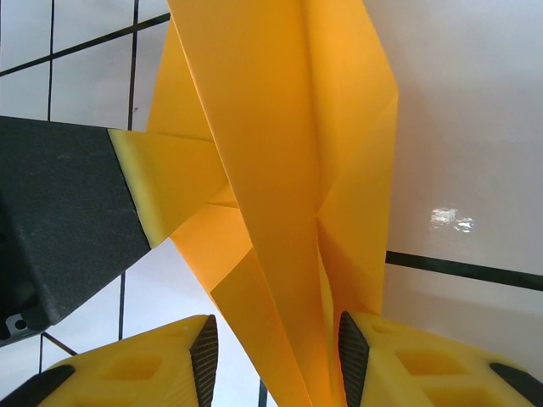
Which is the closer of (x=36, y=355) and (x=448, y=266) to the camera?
(x=448, y=266)

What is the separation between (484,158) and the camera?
92mm

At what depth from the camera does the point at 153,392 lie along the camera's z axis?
5.6 centimetres

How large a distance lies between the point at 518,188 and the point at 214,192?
0.090 meters

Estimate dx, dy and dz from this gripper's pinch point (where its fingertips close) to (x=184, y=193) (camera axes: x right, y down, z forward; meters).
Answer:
(-0.029, -0.039, 0.013)

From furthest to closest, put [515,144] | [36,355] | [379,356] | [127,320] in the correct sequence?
[36,355], [127,320], [515,144], [379,356]

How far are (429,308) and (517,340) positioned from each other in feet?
0.072

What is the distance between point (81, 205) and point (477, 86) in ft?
0.375

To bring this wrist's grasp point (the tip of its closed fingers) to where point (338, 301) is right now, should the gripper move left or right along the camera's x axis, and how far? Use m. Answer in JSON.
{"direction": "right", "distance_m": 0.019}

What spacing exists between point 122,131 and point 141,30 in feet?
0.382

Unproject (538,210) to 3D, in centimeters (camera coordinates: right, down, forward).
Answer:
(6.9, 0.1, 8.5)

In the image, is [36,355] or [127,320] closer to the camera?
[127,320]

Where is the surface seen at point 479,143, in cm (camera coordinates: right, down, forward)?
(5.8, -1.8, 9.2)

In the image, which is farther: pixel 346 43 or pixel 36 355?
pixel 36 355

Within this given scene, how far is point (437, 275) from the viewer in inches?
3.89

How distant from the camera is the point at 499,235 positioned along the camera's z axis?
0.090 metres

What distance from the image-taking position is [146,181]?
9.5 cm

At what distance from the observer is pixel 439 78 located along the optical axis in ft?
0.321

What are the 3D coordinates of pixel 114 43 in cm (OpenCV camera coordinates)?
(-9.0, -9.4, 19.1)

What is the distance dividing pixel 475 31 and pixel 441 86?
0.016m

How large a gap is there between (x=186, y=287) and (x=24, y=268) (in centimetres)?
7.6

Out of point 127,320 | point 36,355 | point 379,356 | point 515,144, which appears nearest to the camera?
point 379,356

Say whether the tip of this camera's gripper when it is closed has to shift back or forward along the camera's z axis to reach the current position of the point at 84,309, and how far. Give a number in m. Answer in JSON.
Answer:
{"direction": "forward", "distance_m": 0.120}

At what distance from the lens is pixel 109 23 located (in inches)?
7.65

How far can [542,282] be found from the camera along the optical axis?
0.085 metres

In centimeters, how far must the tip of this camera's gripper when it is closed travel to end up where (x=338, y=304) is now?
2.2

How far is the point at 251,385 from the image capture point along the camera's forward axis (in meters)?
0.138
